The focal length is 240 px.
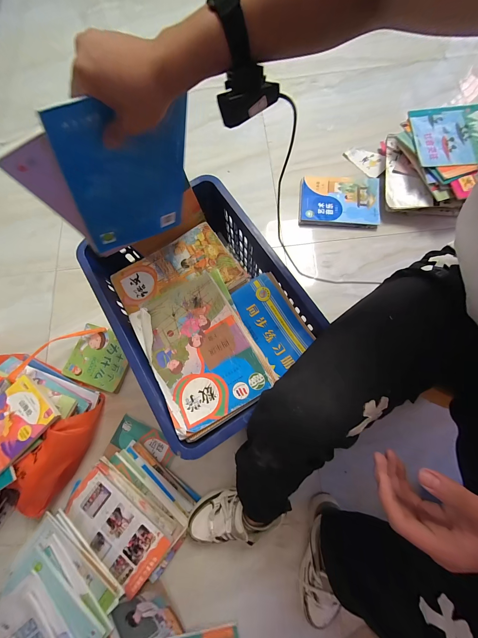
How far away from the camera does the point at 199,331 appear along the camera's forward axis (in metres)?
0.456

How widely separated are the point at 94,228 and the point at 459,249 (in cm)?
53.3

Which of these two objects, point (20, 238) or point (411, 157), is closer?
point (411, 157)

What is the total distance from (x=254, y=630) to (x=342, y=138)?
1564 millimetres

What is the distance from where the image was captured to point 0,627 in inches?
22.01

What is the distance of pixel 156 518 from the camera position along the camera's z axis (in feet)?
1.908

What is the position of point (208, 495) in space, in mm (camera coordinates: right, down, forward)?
(-83, 472, 630)

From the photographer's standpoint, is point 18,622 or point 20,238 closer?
point 18,622

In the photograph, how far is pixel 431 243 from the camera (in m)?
0.772

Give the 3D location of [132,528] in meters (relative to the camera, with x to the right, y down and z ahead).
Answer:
(-0.257, 0.505, 0.568)

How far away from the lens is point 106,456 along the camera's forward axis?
649mm

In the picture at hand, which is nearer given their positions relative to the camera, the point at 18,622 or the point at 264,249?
the point at 264,249

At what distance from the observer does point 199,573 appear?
22.88 inches

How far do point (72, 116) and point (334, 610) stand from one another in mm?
985

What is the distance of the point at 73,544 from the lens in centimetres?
60.0

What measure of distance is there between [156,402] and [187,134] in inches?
42.21

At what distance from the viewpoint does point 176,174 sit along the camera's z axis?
43.1 centimetres

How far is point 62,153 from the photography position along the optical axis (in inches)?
11.10

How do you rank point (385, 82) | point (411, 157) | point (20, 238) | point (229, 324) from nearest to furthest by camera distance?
1. point (229, 324)
2. point (411, 157)
3. point (20, 238)
4. point (385, 82)

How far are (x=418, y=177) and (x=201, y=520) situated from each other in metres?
1.162

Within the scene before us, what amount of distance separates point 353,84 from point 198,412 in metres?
1.343

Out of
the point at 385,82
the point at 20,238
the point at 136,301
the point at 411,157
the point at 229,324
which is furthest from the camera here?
the point at 385,82

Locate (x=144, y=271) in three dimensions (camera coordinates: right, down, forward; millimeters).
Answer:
(-218, -110, 542)
